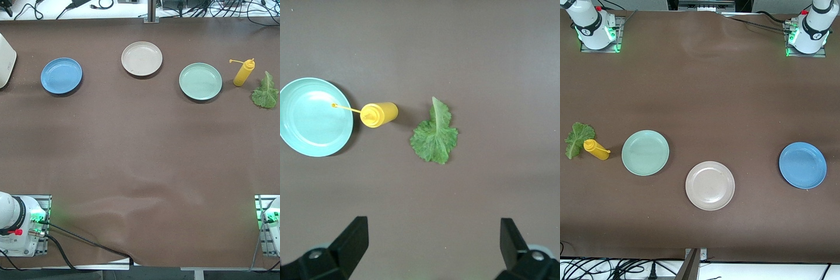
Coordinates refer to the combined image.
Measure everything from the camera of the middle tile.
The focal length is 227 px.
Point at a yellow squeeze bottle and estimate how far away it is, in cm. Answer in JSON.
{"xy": [379, 114], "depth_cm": 44.2}
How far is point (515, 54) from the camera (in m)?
0.560
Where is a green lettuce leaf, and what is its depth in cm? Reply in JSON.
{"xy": [435, 136], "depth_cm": 57.8}
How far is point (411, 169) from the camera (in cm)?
61.3
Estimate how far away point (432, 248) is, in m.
0.656
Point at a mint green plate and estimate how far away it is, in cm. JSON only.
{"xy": [310, 120], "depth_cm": 58.2}
